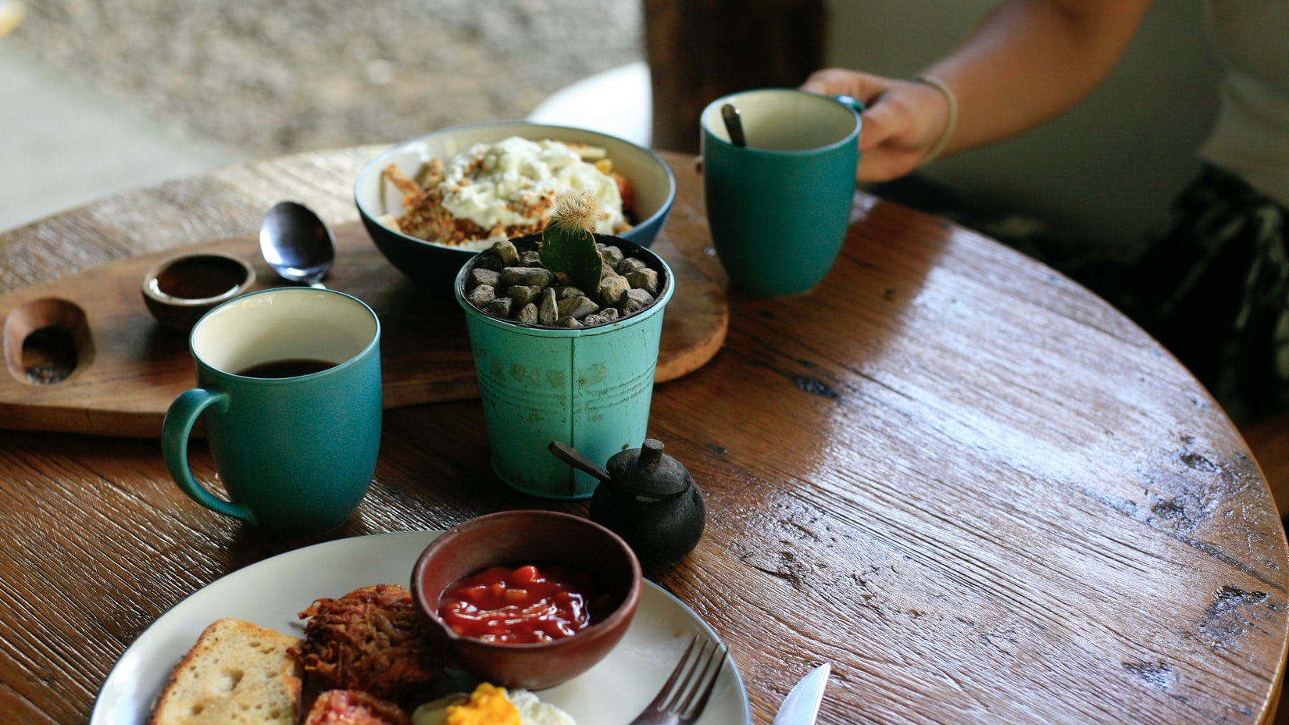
Input: If you measured the dark blue bowl seen at x=464, y=137 with a tape, what would you get along its longest side?
Options: 7.1 in | 2.0 in | 3.8 in | 1.1 in
Output: 7.1 in
Input: Teleop here, how wide is the teal mug with coffee seen at x=284, y=408 so I can set the jaws?
Options: 2.6 in | 3.7 in | 1.2 in | 1.8 in
Output: 3.7 in
Input: In terms of depth, which comes first from the camera: the dark blue bowl seen at x=464, y=137 or the teal metal bucket planter seen at x=566, y=386?
Options: the teal metal bucket planter | the dark blue bowl
Output: the teal metal bucket planter
